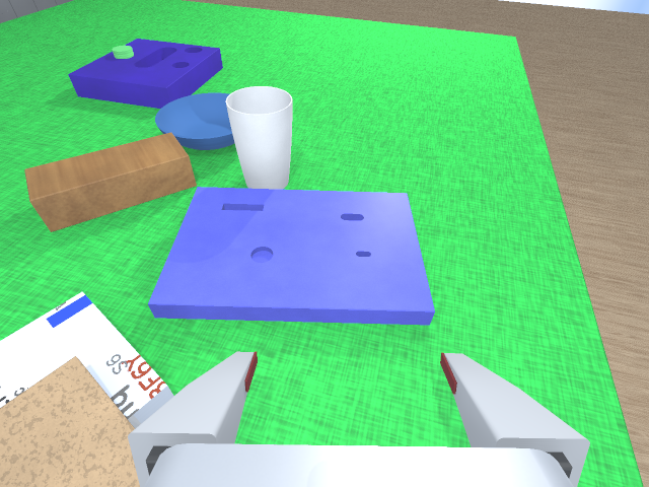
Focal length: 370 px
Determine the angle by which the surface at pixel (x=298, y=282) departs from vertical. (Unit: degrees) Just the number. 90
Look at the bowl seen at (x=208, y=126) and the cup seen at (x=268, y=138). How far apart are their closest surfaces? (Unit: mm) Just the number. 28
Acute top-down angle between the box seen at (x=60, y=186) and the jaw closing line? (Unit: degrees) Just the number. 34
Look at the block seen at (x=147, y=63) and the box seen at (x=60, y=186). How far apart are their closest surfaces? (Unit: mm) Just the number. 115
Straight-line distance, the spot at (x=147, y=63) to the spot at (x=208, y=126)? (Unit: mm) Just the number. 175
